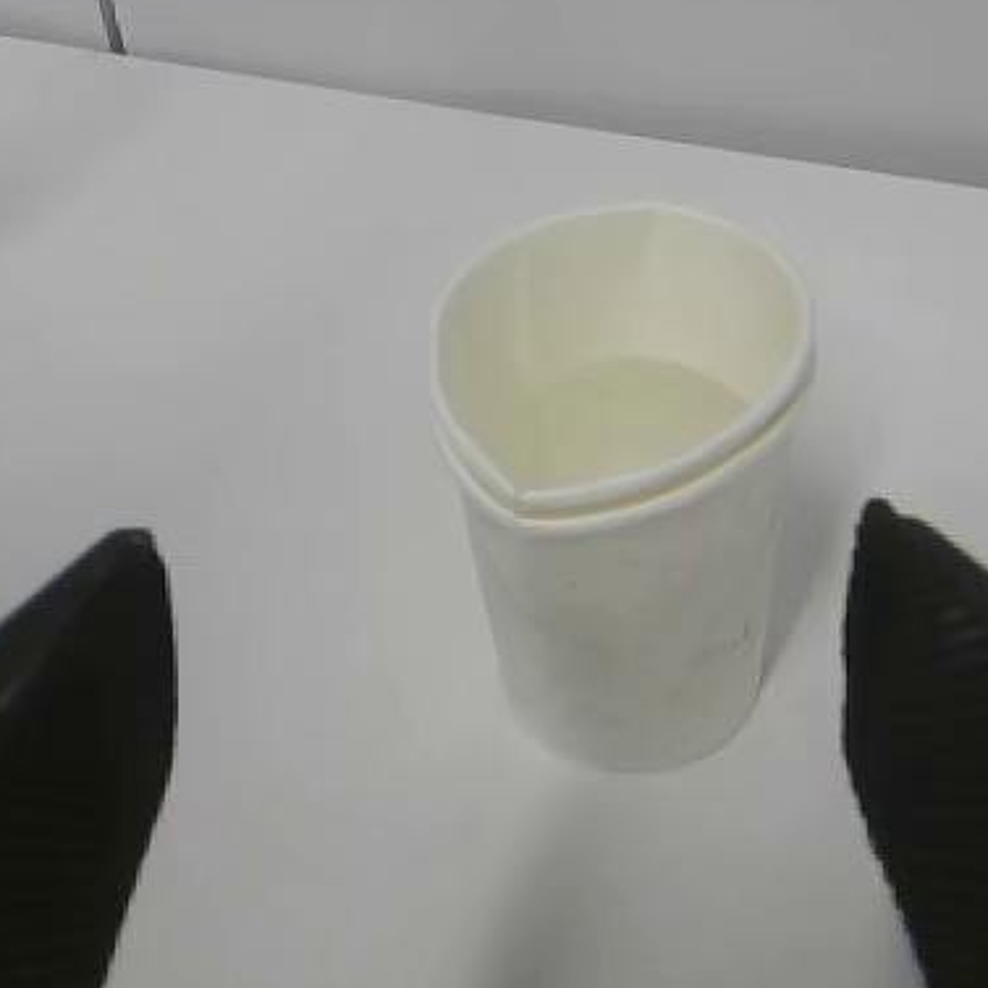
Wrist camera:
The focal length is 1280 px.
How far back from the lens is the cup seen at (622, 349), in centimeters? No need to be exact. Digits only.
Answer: 26
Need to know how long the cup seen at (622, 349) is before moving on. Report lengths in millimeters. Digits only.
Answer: 109
